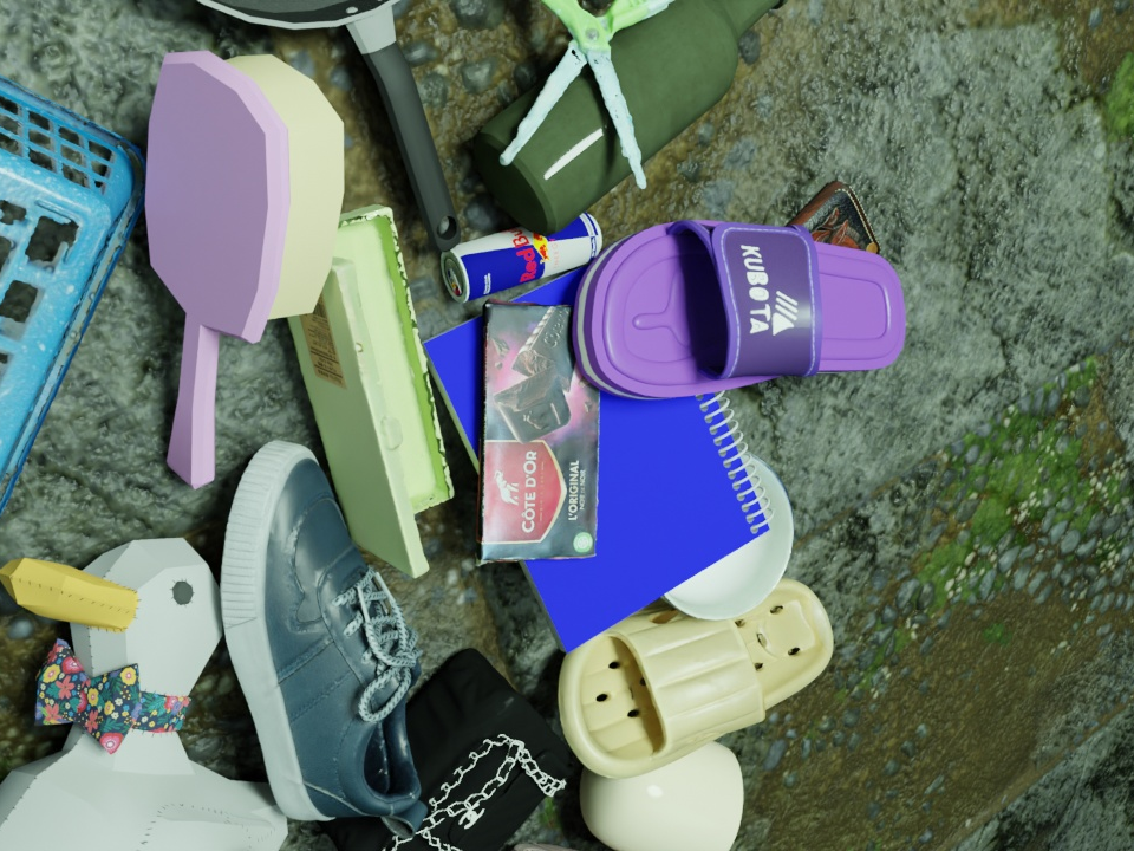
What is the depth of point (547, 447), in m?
0.633
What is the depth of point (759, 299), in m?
0.626
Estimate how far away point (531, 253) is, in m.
0.619
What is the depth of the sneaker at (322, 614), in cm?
60.3
